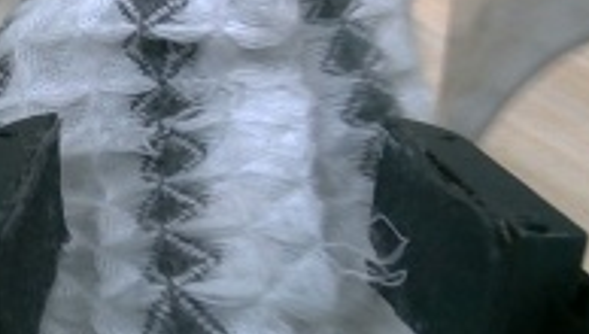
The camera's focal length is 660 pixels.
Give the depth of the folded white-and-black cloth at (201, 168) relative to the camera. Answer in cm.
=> 9.4 cm
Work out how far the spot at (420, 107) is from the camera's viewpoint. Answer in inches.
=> 4.6 in
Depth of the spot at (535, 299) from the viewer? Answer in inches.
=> 2.9 in
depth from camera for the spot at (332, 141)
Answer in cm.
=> 10.8 cm
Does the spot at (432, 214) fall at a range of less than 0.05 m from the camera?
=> no
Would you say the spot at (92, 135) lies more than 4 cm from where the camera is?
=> yes
